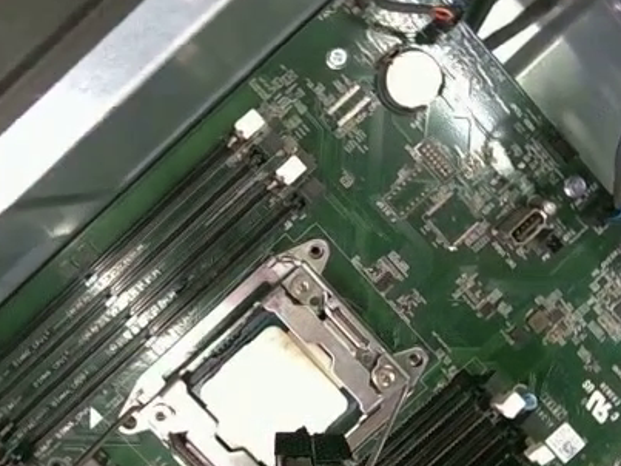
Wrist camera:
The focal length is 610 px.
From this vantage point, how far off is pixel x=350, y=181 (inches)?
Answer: Approximately 9.0 inches
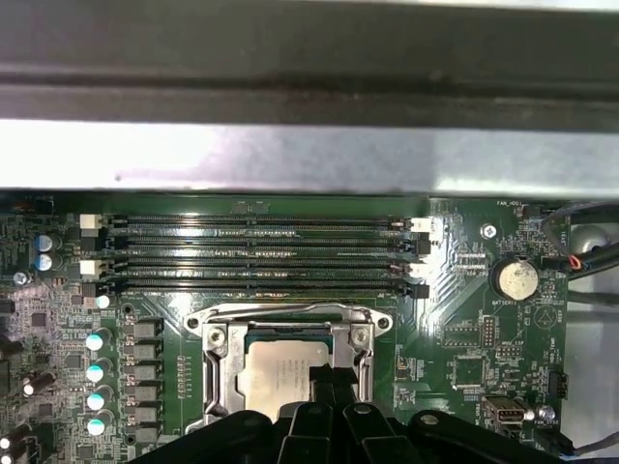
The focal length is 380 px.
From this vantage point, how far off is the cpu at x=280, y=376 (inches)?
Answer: Approximately 7.3 inches
